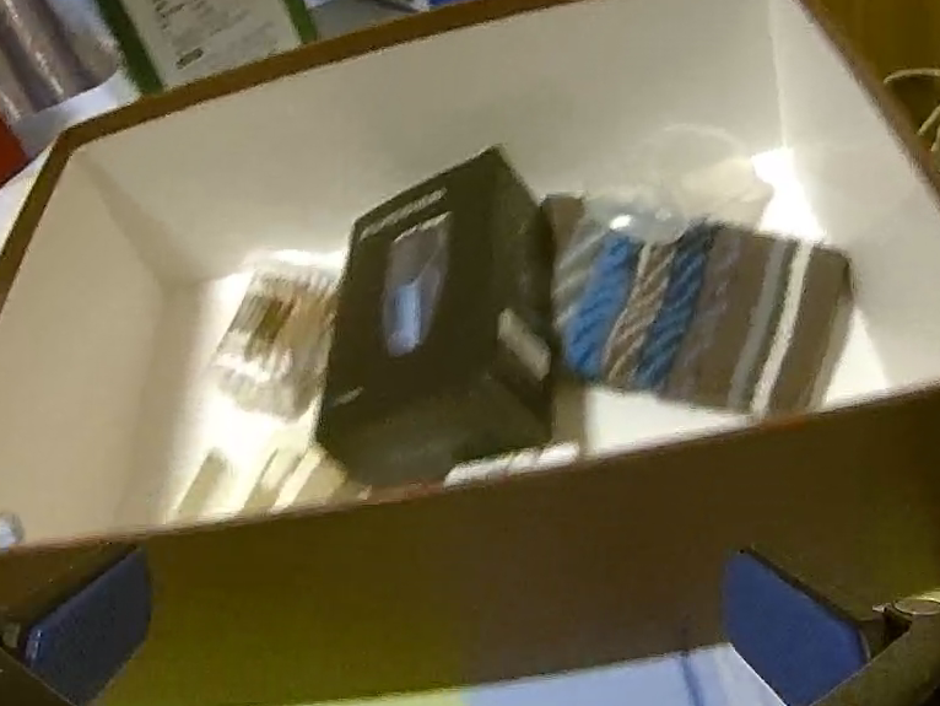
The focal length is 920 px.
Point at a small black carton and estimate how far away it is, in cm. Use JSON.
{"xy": [437, 377], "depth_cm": 32.1}
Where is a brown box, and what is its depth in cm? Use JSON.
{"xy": [75, 416], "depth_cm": 38.4}
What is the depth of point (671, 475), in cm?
21.0
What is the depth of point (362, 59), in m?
0.400
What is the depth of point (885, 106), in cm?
27.3
